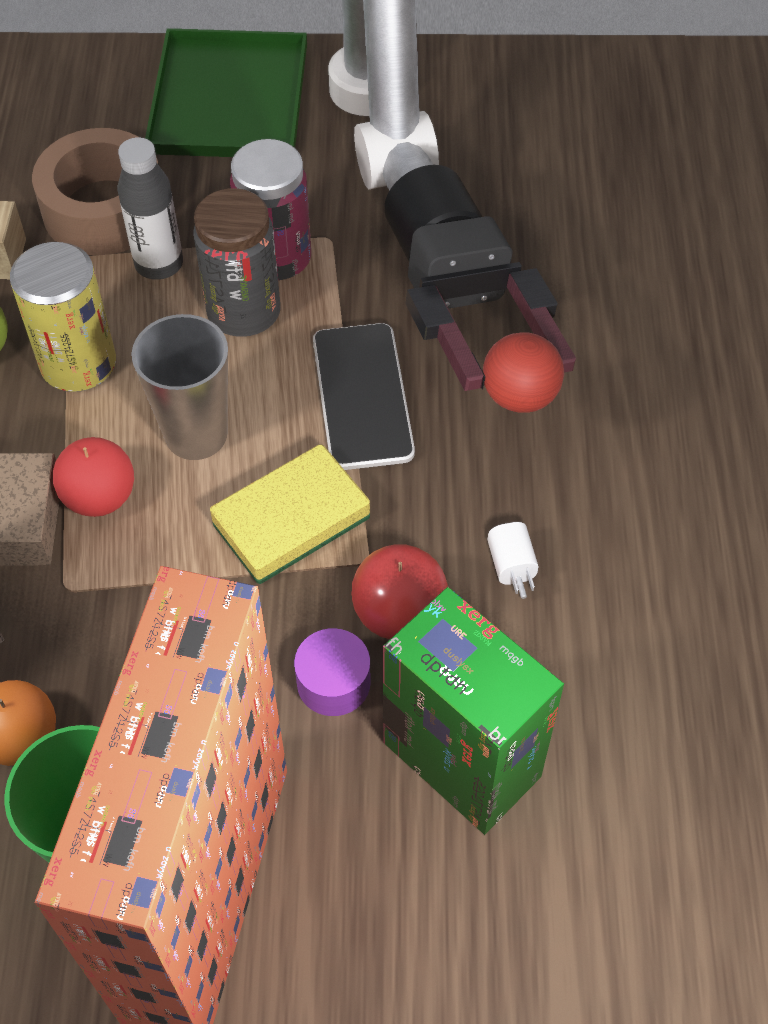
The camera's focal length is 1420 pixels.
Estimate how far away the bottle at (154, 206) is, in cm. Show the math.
Real size ≈ 4.4 cm
Edges: (123, 213), (173, 203)
Size in pixels = √((173 − 123)² + (213 − 203)²) = 51 px
Distance from the camera = focal length × real size / size in pixels = 1420 × 4.4 / 51 = 122.5 cm
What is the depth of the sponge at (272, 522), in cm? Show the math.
Real size ≈ 11.1 cm
Edges: (230, 548), (349, 476)
Size in pixels = √((349 − 230)² + (548 − 476)²) = 139 px
Distance from the camera = focal length × real size / size in pixels = 1420 × 11.1 / 139 = 113.4 cm
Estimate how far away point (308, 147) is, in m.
1.38
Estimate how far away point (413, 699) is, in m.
0.93
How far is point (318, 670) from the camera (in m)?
1.04
